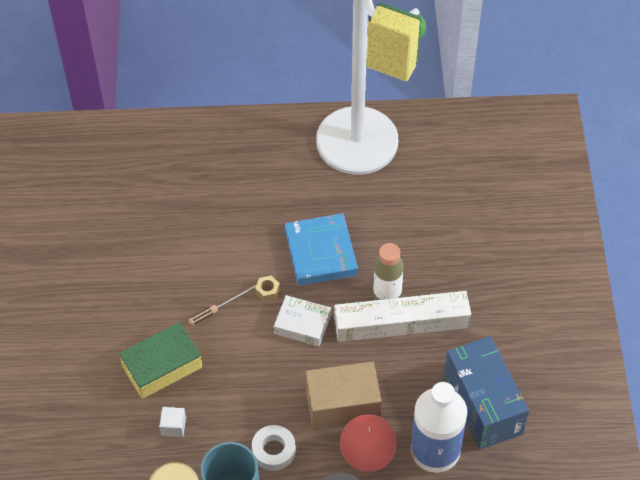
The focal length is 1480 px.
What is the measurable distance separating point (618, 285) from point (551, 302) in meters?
1.10

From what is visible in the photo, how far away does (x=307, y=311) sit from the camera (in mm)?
2188

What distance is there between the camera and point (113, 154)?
93.70 inches

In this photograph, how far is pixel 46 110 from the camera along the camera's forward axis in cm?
355.6

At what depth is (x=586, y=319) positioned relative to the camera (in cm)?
220.5

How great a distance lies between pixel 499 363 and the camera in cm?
208.0

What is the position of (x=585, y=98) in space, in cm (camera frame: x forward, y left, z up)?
(356.7, -64.1, 34.1)

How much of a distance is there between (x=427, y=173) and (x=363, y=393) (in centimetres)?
44.4

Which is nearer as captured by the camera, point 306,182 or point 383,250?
point 383,250

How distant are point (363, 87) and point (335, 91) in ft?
4.36

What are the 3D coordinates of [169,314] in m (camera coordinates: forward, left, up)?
(2.214, 0.225, -0.112)

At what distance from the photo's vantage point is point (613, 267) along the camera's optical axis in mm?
3301

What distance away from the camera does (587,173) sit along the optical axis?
92.66 inches

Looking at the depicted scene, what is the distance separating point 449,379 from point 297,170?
1.469ft

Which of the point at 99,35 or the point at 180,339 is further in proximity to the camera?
the point at 99,35

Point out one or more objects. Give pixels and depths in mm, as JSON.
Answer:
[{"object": "bottle", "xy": [388, 273], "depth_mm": 2148}]

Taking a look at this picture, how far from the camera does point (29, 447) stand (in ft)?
6.87
